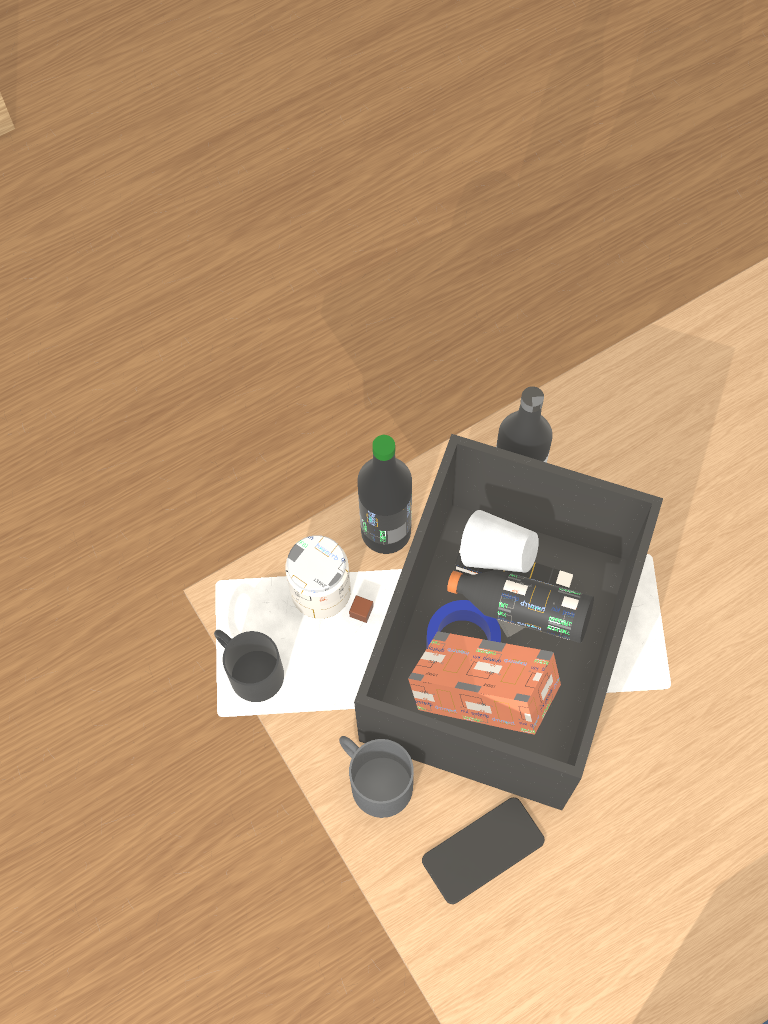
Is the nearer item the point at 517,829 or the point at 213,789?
the point at 517,829

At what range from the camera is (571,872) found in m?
1.862

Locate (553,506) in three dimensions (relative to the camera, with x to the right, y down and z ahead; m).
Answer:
(0.243, -0.008, 1.948)

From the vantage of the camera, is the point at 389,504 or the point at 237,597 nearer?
the point at 389,504

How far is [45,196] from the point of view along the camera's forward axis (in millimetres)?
3168

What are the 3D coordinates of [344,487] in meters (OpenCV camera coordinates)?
(-0.083, -0.052, 2.875)

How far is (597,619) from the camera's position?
6.552 ft

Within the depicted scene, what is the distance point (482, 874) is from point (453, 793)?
0.387ft

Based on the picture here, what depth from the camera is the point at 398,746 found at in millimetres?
1825

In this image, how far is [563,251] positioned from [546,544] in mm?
1241

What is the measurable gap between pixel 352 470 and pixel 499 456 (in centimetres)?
105.3

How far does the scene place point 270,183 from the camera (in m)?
3.174

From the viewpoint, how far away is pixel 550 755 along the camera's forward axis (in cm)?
192.1

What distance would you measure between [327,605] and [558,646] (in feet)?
1.122

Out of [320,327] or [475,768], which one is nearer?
[475,768]

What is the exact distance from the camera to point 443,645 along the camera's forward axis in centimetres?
186.3

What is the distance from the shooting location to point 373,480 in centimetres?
184.7

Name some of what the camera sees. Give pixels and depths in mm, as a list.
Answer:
- block (361, 609): 1982 mm
- mug (379, 776): 1912 mm
